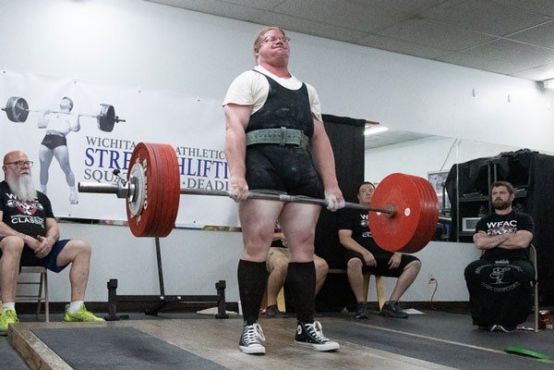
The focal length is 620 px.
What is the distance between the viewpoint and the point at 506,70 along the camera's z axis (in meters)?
6.45

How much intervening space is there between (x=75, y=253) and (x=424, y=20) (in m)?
3.35

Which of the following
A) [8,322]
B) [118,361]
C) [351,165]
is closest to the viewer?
[118,361]

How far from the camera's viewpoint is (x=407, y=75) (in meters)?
6.05

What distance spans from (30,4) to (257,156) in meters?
2.86

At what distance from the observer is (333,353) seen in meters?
2.47

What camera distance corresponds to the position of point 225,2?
4.88 meters

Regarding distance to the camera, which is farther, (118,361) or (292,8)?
(292,8)

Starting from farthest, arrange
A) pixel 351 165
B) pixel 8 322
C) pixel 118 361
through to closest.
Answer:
pixel 351 165 > pixel 8 322 > pixel 118 361

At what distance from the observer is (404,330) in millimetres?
3869

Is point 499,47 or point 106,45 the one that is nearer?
point 106,45

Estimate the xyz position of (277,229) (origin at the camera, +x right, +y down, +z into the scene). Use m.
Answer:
(0.00, 0.35, 4.80)

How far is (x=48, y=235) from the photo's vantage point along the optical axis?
3936 mm

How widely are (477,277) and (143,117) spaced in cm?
270

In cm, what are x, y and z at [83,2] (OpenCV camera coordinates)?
(-146, -137, 468)

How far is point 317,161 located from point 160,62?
259 centimetres

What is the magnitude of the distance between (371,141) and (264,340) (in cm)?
337

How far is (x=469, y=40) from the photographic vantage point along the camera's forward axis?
5.62 metres

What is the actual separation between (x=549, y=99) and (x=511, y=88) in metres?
0.56

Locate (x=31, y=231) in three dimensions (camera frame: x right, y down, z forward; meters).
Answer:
(-1.52, 0.29, 3.87)

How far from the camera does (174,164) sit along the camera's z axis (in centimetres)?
240

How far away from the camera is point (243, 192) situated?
237cm

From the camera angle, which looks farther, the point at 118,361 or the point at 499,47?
the point at 499,47
